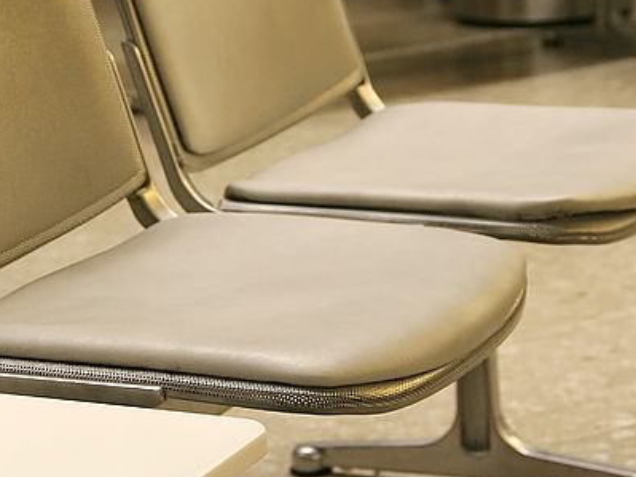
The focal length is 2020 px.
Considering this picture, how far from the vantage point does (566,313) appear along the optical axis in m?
3.28

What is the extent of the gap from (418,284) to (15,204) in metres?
0.41

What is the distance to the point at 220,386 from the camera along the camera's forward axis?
1.73 m

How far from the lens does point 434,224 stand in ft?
7.36

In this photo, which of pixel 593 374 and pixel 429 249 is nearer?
pixel 429 249

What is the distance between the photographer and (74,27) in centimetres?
209

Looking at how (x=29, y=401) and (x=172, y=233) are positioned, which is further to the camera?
(x=172, y=233)

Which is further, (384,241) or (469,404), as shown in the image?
(469,404)

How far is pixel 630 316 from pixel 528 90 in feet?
6.13

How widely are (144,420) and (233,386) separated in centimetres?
25

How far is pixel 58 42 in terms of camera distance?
2.07m

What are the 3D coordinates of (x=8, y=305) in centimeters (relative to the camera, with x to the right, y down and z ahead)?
(-29, 6, 192)

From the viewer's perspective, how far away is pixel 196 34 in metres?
2.36

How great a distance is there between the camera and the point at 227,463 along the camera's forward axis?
1.38m

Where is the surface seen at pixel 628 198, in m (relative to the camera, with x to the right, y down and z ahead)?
(0.34, -0.04, 2.22)

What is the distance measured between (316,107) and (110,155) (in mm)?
492

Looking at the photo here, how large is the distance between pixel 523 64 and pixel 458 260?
11.4 ft

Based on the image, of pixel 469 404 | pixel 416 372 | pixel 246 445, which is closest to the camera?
pixel 246 445

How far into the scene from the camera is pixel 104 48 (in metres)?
2.12

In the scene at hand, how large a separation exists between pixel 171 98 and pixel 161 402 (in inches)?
25.2

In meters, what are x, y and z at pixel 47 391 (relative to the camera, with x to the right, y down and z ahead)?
(-0.24, 0.14, 1.79)

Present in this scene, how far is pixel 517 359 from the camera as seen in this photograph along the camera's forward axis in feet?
10.1

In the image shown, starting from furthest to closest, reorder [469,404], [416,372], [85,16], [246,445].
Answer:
[469,404] > [85,16] > [416,372] > [246,445]
